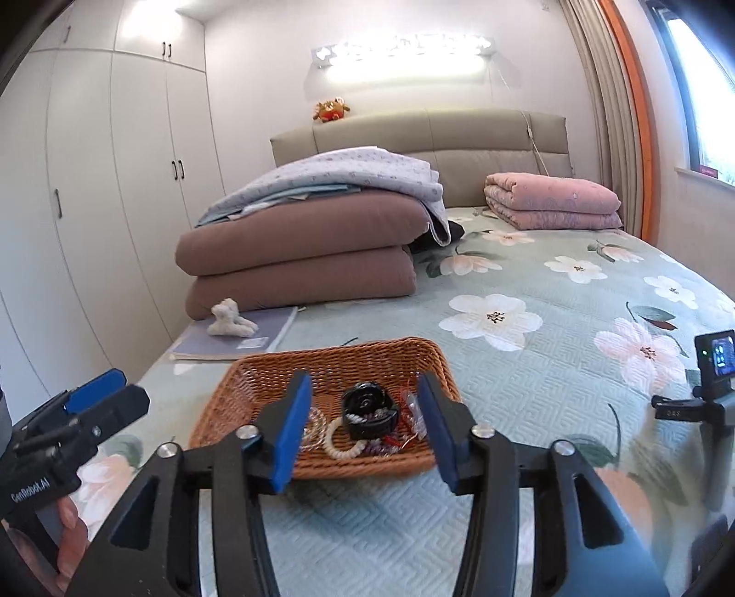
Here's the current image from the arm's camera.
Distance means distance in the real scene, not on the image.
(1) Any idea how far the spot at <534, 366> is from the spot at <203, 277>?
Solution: 760 mm
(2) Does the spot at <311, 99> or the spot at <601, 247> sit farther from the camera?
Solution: the spot at <311, 99>
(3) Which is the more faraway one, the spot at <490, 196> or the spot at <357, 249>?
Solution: the spot at <490, 196>
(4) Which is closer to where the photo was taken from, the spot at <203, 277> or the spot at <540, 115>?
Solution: the spot at <203, 277>
